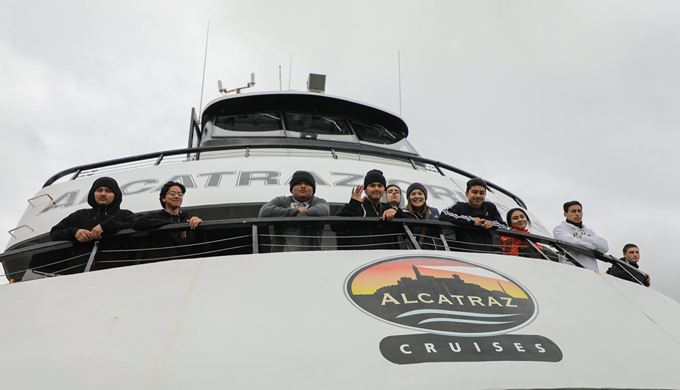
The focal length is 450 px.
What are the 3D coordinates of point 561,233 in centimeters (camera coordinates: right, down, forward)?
(240, 42, 490)

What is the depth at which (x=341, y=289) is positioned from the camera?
307 cm

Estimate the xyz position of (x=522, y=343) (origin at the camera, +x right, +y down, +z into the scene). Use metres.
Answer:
(1.13, 0.92, 2.79)

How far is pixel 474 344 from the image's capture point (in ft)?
8.88

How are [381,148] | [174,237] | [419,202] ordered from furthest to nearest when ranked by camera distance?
1. [381,148]
2. [419,202]
3. [174,237]

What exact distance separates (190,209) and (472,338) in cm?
377

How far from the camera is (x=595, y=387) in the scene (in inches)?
102

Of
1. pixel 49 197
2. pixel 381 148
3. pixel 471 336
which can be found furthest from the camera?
pixel 381 148

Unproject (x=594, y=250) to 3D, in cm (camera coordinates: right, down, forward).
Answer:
(252, 55, 448)

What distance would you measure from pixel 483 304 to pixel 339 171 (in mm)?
3190

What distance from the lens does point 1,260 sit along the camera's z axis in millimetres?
3582

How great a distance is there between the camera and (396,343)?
8.70 feet

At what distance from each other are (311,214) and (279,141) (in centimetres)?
385

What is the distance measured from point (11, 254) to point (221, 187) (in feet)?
7.67

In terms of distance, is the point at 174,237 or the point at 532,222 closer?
the point at 174,237

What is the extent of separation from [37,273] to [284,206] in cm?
216

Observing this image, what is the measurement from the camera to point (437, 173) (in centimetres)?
701

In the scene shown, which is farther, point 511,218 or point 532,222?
point 532,222

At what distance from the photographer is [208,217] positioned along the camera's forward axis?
5.87 metres

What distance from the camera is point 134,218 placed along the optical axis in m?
3.70

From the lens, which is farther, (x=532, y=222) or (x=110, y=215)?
(x=532, y=222)

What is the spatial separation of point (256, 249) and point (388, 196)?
1.78 meters

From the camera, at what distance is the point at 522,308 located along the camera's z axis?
10.2 ft
